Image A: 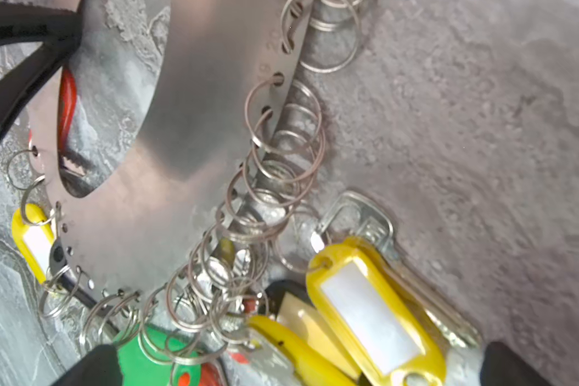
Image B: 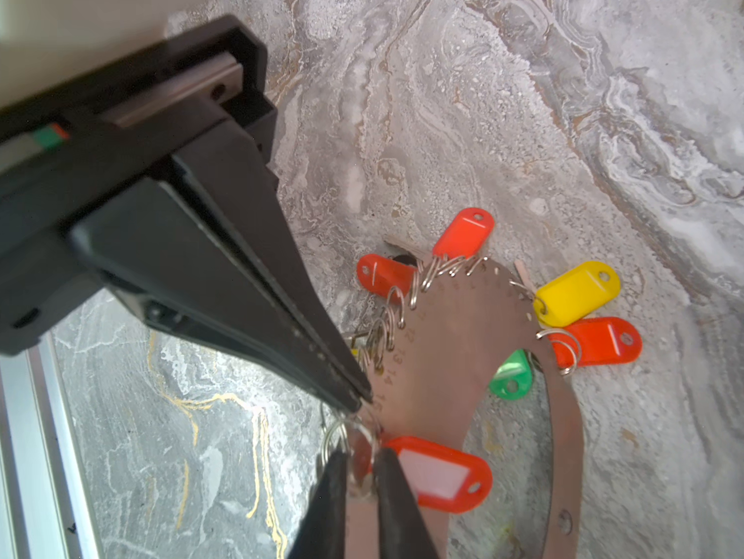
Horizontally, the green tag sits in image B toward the right.
